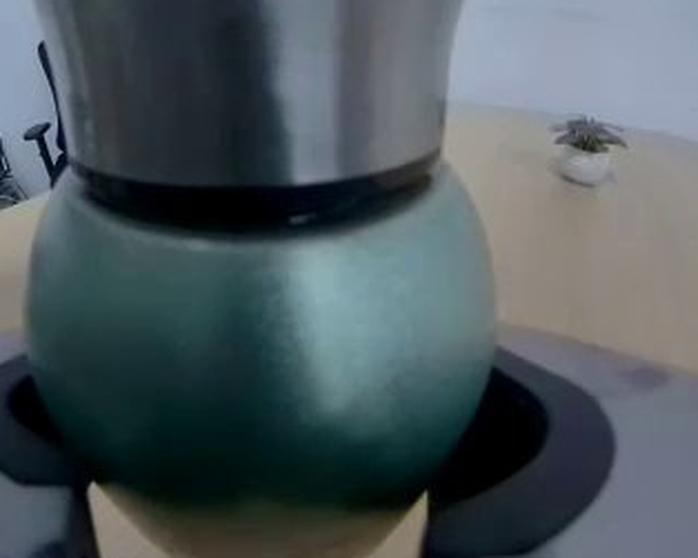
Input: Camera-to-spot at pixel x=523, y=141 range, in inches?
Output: 21.3 inches from the camera.
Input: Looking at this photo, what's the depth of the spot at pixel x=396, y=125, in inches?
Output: Around 2.6 inches.
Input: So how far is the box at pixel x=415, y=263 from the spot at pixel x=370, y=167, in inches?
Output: I can't see the box here.
